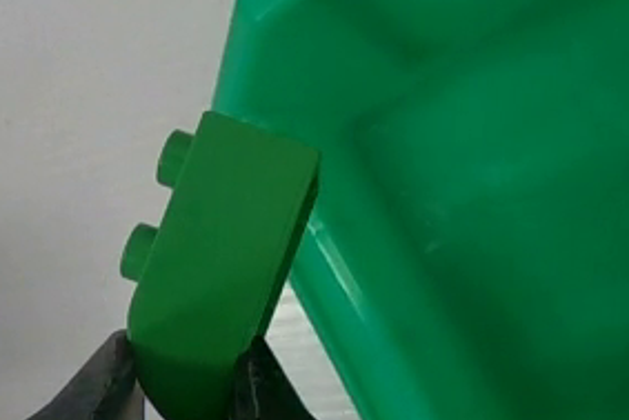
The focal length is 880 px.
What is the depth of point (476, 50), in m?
0.22
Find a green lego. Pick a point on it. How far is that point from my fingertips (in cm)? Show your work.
Where the fingertips would meet: at (188, 357), depth ≈ 14.9 cm
Green lego: at (210, 270), depth ≈ 12.7 cm
Ahead = object depth − fingertip depth = 12.7 − 14.9 = -2.2 cm
Right of the fingertips ≈ 0.4 cm
Down from the fingertips ≈ -1.5 cm
Total distance = √(ahead² + right² + down²) = √((-2.2)² + 0.4² + (-1.5)²) = 2.7 cm
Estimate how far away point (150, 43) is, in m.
0.28
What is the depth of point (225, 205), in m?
0.13
